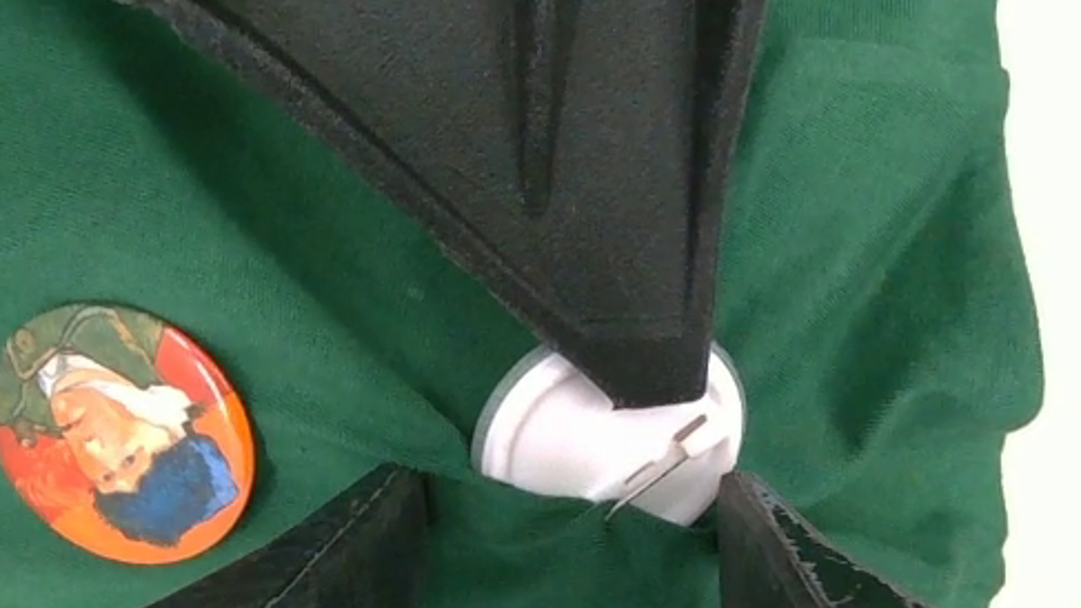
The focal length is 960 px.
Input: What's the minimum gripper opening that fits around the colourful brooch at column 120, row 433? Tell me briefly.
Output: Something like 4.6 cm.
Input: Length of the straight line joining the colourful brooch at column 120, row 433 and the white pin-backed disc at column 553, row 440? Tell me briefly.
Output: They're about 7.1 cm apart.
